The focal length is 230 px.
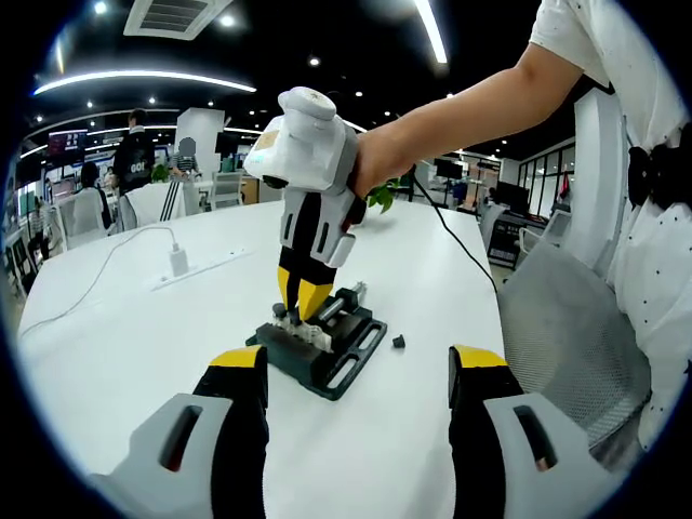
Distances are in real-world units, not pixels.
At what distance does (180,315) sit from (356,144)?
1.151 feet

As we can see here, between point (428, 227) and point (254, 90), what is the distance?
196.35 inches

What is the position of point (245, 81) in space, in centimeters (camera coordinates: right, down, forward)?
(-224.2, -352.5, 334.6)

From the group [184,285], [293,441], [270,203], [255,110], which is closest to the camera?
[293,441]

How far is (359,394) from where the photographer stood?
8.33 inches

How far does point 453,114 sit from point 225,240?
66.3 centimetres

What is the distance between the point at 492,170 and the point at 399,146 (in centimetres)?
689.1

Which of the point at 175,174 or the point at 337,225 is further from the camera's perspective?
the point at 175,174

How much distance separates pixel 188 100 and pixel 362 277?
6.33 m

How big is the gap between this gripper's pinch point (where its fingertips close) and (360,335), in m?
0.19

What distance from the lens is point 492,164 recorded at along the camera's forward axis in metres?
5.38

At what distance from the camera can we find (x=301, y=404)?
18.9 cm

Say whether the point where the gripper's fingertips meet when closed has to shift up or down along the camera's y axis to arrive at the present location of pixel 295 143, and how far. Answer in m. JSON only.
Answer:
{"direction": "up", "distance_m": 0.135}

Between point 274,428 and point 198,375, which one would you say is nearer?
point 274,428

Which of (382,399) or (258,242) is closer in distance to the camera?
(382,399)

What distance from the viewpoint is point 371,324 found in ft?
1.05

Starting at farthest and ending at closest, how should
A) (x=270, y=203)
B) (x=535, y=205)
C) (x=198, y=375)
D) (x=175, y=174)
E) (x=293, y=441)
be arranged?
1. (x=535, y=205)
2. (x=175, y=174)
3. (x=270, y=203)
4. (x=198, y=375)
5. (x=293, y=441)

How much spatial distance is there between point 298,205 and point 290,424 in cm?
21.4

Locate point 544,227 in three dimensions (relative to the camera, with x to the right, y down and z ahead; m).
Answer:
(2.337, -0.302, 2.083)

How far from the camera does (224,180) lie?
109.55 inches

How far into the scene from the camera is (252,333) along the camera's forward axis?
280 mm

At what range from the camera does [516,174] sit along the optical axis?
5.14 m

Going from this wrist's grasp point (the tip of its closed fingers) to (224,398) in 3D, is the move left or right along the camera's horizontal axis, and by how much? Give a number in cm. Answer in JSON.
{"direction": "left", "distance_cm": 4.9}

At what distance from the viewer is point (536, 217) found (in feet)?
7.78

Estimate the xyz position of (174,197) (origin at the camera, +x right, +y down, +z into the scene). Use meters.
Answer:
(-0.881, -0.268, 0.840)

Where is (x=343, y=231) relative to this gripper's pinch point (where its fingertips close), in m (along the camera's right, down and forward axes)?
(-0.013, -0.076, 0.080)

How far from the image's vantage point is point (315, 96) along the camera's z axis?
0.13 metres
